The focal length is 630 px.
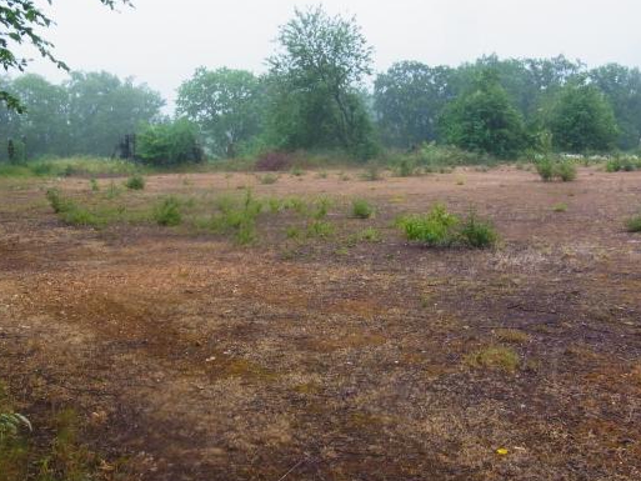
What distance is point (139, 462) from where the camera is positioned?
2818 mm

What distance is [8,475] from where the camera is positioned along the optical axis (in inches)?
105

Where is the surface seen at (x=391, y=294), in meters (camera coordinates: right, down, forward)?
(0.63, 0.48, 5.57)

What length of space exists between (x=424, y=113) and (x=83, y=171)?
42.6 m

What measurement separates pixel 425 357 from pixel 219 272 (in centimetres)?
319

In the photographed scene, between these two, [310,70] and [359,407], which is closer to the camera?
[359,407]

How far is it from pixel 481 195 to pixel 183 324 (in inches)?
426

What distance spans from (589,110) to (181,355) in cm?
3859

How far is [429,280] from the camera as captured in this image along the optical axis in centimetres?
603

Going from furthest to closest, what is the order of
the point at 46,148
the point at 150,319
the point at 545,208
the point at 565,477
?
1. the point at 46,148
2. the point at 545,208
3. the point at 150,319
4. the point at 565,477

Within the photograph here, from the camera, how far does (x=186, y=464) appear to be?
9.19 ft

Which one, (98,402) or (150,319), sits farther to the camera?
(150,319)

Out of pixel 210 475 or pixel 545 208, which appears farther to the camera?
pixel 545 208

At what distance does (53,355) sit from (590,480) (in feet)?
10.8

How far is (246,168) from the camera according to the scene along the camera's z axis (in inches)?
1266

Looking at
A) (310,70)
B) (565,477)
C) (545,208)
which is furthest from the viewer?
(310,70)

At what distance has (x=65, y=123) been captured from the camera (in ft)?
234

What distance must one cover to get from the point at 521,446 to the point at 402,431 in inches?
21.6

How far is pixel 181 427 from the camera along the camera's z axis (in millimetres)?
3130

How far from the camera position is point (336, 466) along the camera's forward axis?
2753 millimetres

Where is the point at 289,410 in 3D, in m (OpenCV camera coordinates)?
(-0.16, 0.89, 3.30)

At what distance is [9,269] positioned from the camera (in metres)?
6.88

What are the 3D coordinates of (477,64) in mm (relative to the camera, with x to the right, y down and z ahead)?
(17147, -19179, 69094)
